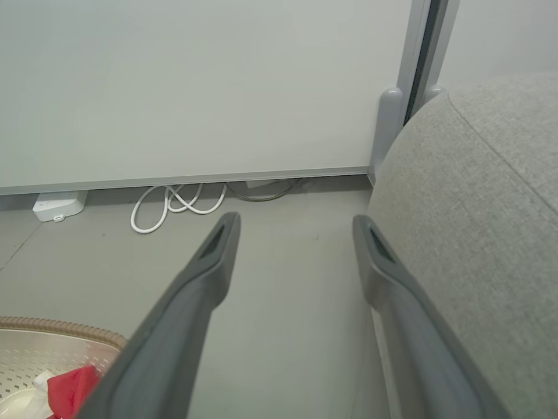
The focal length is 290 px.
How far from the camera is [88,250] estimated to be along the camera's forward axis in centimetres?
57.2

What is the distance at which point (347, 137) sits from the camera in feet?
1.771

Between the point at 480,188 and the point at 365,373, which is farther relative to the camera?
the point at 365,373

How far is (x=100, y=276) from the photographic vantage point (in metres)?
0.523

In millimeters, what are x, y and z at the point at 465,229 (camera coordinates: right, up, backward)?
(104, -11, -151)

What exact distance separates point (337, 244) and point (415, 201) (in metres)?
0.343

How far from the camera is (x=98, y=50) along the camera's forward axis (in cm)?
43.8

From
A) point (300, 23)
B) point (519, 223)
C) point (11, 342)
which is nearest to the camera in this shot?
point (519, 223)

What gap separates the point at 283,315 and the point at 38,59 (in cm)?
54.7

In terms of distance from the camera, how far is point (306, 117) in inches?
20.11

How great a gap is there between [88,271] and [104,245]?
0.061 m

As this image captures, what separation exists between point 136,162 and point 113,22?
24.2cm

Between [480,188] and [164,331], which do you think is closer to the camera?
[164,331]

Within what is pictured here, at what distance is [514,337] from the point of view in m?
0.110

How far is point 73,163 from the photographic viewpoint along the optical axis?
572 mm

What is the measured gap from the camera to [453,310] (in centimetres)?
14.8

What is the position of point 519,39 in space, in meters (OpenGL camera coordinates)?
(0.391, 0.278, -0.419)

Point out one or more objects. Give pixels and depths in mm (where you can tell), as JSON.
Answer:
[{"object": "looped white cable", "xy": [176, 204]}, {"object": "small white box", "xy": [58, 204], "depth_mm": 637}, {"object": "seat", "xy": [539, 204], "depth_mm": 122}, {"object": "pale wall panel", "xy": [161, 87], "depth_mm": 476}]
